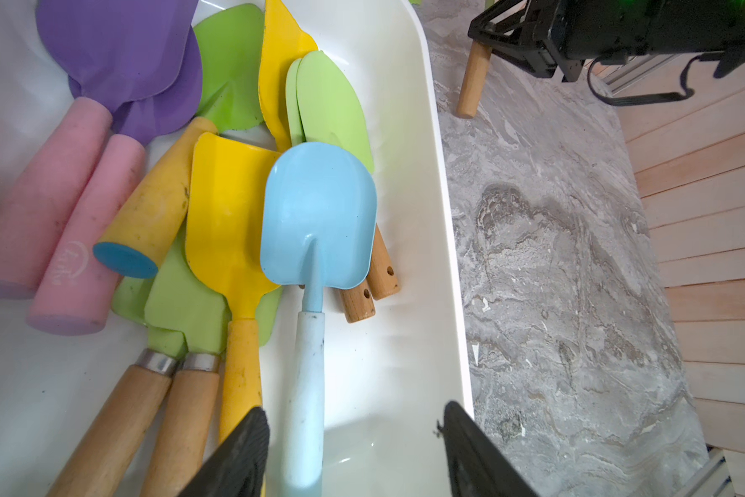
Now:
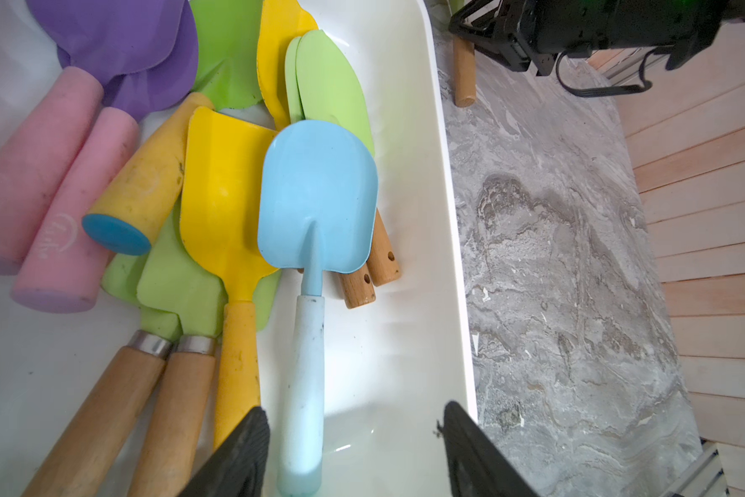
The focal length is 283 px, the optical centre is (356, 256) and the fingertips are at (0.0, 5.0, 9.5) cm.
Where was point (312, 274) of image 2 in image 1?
[313, 291]
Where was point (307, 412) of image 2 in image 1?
[308, 426]
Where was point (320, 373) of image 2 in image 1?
[321, 387]
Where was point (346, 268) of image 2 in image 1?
[347, 283]
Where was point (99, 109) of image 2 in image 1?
[108, 136]
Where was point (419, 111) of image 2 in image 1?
[416, 126]
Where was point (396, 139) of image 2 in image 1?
[395, 155]
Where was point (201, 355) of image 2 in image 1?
[205, 372]
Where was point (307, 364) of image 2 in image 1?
[307, 379]
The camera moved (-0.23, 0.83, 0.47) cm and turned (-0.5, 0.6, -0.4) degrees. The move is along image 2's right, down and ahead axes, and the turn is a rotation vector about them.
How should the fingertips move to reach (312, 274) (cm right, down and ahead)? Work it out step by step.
Same point in image 1: (313, 291)
Lens distortion: small, but non-square pixels can throw off triangulation
Depth by eye: about 16.6 cm
Right of the camera = (x - centre x) * depth / focal length = (312 - 356) * 16.6 / 283 = -2.6 cm
Down from the camera = (y - centre y) * depth / focal length = (274 - 256) * 16.6 / 283 = 1.1 cm
From the fingertips = (right, down, depth) - fingertips = (-2.6, 1.1, 16.6) - (0.0, 5.0, 9.5) = (-2.6, -3.9, 7.1) cm
Between the fingers? no
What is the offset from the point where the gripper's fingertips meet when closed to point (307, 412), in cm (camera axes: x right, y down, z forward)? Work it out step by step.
Same point in image 1: (308, 426)
Lens distortion: small, but non-square pixels can throw off triangulation
Depth by eye: about 14.4 cm
Right of the camera: about -2.5 cm
Down from the camera: about 7.4 cm
From the fingertips = (right, down, depth) - fingertips = (-2.5, 7.4, 14.4) - (0.0, 5.0, 9.5) = (-2.5, 2.4, 4.9) cm
Between the fingers? no
